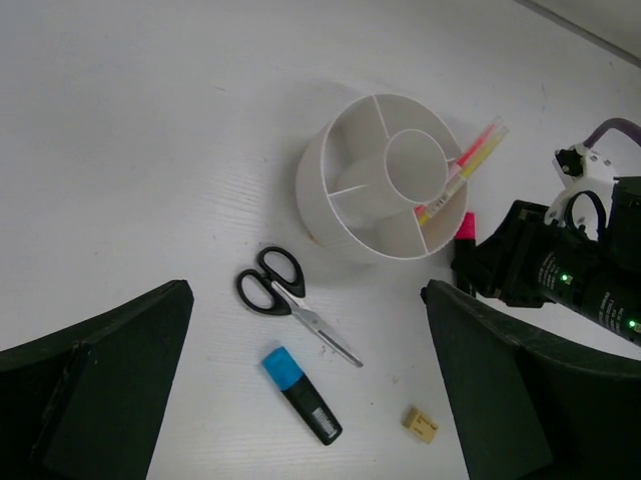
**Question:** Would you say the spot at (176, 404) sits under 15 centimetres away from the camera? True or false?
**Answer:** False

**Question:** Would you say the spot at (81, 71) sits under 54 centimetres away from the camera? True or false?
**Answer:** True

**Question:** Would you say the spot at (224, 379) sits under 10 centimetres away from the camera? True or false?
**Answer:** False

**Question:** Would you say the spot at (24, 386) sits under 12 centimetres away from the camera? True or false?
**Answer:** True

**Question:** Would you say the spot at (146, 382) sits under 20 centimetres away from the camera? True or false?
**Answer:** True

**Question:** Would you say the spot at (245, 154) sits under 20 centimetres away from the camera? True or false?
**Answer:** False

